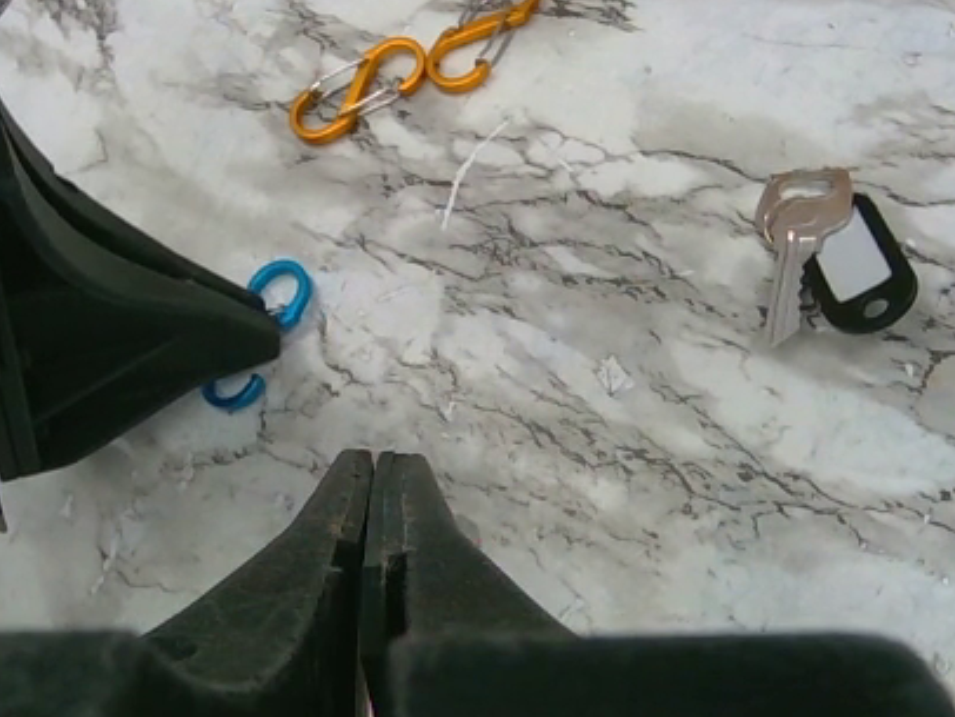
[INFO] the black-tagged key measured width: 2.2cm.
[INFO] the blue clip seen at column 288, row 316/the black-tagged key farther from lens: The blue clip.
